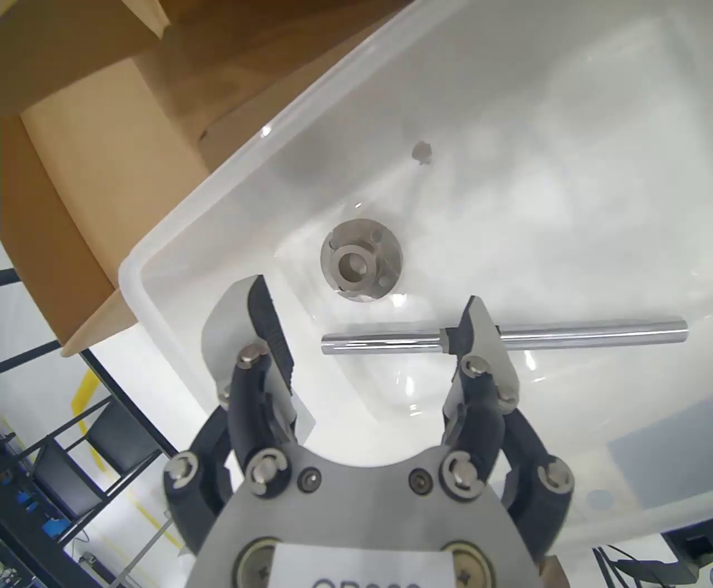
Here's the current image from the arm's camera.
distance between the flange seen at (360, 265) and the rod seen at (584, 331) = 5.6 inches
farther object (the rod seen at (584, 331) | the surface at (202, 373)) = the rod seen at (584, 331)
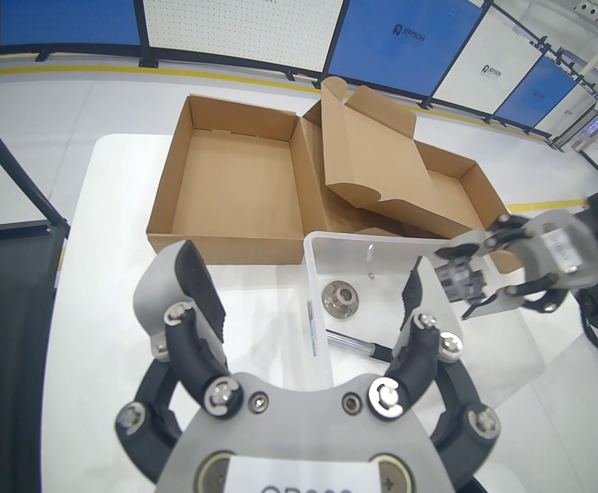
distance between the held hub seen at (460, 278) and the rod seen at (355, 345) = 6.0 inches
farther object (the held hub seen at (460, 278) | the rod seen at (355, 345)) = the rod
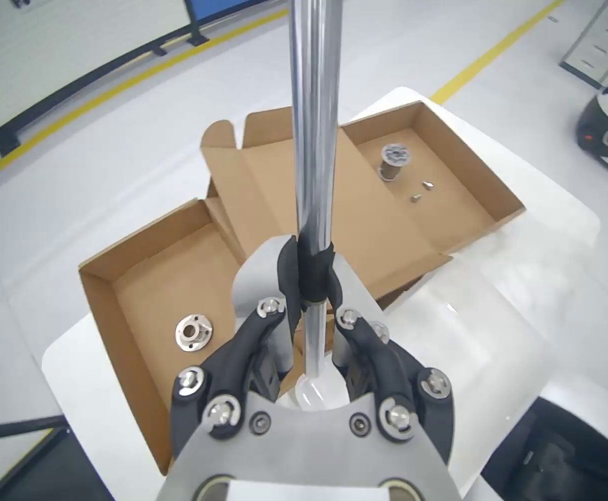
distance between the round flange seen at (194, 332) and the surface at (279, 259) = 13.2 inches
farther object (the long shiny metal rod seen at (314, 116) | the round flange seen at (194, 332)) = the round flange
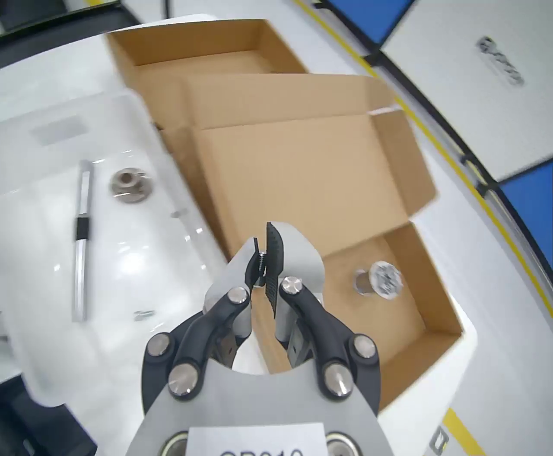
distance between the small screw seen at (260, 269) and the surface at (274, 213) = 6.5 inches
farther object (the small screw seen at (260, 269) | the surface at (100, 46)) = the surface at (100, 46)
